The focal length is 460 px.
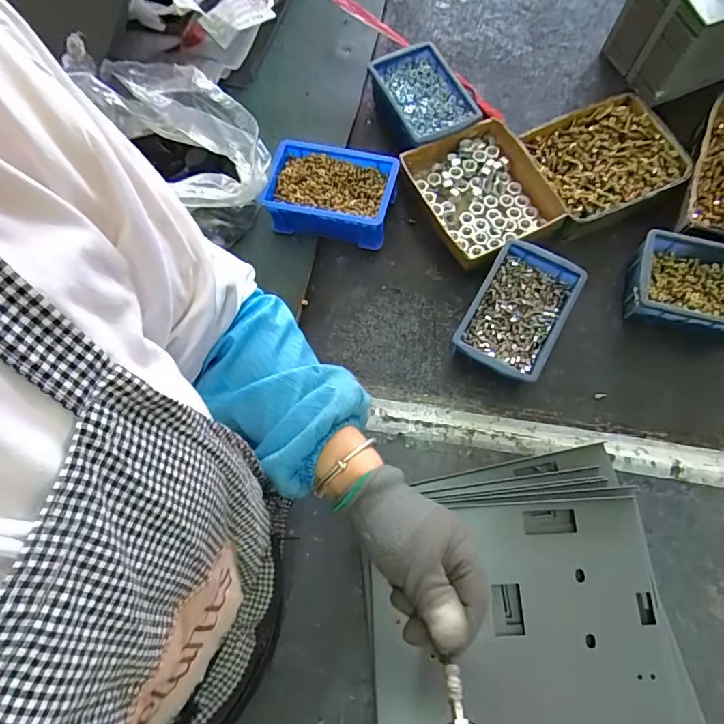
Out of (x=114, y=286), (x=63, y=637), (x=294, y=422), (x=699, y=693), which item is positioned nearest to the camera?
(x=63, y=637)

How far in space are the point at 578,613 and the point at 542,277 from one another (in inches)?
13.13

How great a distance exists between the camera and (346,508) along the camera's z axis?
328mm

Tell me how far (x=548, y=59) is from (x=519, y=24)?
7.7cm

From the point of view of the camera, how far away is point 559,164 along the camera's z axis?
55.6 centimetres

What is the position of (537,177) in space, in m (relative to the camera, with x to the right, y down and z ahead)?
(0.212, -0.221, 0.547)

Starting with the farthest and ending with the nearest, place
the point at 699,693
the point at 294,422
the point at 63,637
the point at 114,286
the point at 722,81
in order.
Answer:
the point at 722,81 → the point at 699,693 → the point at 294,422 → the point at 114,286 → the point at 63,637

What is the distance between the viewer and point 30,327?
168 mm

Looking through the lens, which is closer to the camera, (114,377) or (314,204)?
(114,377)

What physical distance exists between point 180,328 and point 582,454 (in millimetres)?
385

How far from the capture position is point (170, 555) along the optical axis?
21.3cm

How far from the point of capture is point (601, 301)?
20.65 inches

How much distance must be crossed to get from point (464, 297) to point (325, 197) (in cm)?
19.9

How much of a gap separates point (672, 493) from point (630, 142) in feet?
1.375

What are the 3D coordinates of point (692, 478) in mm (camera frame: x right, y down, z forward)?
(352, 124, 466)

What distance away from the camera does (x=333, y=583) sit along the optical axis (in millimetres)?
446

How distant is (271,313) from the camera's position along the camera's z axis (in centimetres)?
35.3

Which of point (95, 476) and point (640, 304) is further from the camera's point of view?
point (640, 304)

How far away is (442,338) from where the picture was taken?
1.710ft

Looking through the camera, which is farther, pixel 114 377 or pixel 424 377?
pixel 424 377

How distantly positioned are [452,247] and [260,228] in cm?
24.1

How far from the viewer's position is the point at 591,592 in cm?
37.7

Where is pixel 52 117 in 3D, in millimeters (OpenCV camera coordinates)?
(-113, -89, 176)
